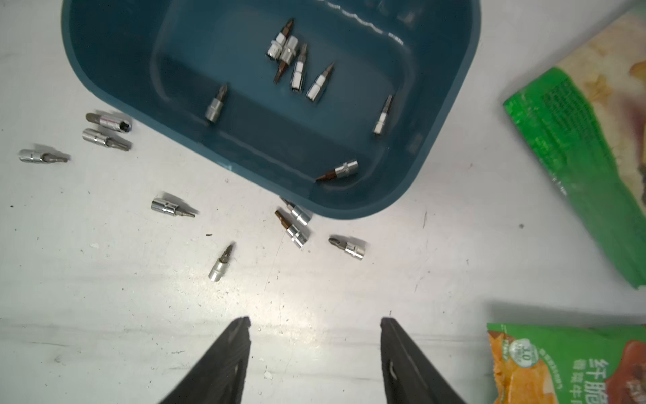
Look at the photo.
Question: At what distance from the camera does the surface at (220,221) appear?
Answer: Close to 8.3 inches.

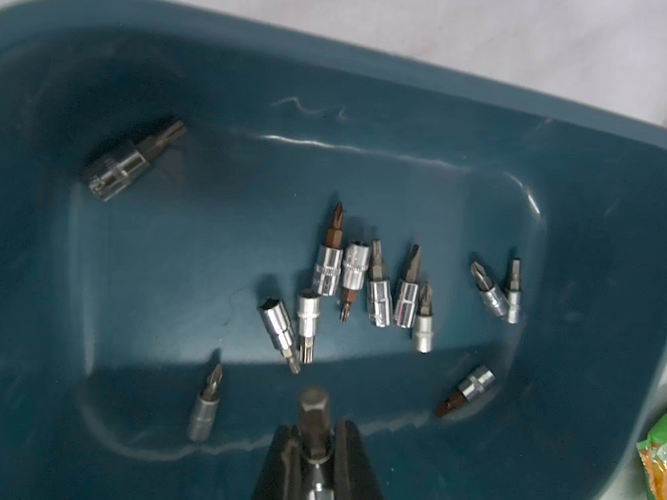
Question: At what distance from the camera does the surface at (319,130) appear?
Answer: Close to 5.2 inches.

